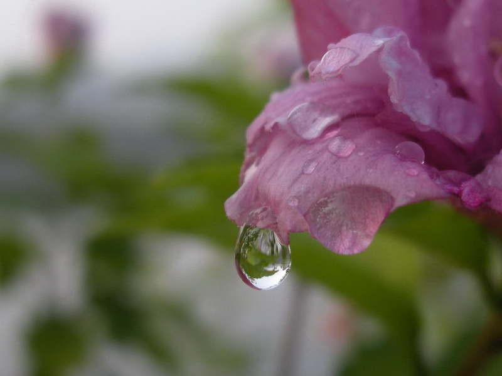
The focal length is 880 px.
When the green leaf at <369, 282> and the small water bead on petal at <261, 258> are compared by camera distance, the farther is the green leaf.
